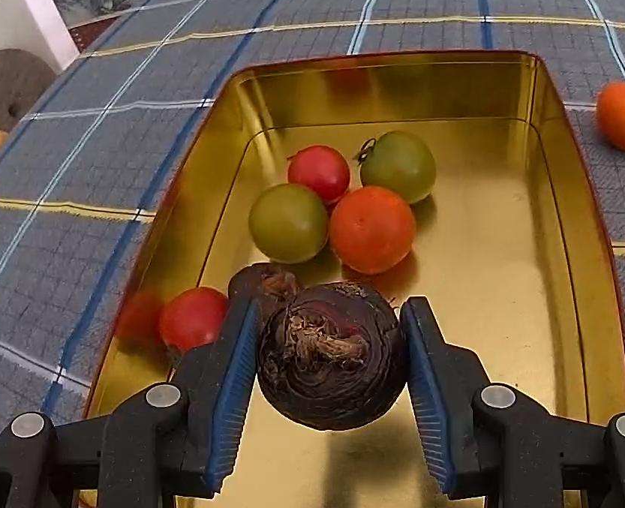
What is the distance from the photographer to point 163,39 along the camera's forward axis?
0.420 m

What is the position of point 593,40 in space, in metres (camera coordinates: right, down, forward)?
(0.218, -0.157, 0.279)

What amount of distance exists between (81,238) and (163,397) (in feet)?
0.748

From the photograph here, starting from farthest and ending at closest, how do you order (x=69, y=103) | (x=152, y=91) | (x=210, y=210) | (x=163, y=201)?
(x=69, y=103) > (x=152, y=91) > (x=210, y=210) > (x=163, y=201)

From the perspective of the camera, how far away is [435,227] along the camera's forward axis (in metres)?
0.218

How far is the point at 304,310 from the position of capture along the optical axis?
103 mm

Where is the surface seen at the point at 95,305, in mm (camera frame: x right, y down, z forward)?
(-120, 32, 236)

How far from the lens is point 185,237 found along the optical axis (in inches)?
8.32

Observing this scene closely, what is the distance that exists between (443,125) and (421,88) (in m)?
0.028

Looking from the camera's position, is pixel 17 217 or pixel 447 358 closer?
pixel 447 358

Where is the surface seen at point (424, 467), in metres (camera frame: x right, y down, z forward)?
(0.041, 0.082, 0.157)

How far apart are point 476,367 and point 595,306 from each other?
96 mm

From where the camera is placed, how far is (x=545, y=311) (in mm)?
180

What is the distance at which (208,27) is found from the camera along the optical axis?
1.353ft

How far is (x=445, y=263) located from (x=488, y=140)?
0.085 metres

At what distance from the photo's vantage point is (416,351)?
97mm

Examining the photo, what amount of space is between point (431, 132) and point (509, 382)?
151 mm

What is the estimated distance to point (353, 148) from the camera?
0.861 feet

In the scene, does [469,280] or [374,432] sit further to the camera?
[469,280]

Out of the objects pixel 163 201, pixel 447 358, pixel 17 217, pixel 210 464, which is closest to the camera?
pixel 210 464

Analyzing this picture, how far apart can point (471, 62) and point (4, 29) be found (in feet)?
5.775

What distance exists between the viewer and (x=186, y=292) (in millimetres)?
191

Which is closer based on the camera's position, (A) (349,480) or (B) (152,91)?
(A) (349,480)
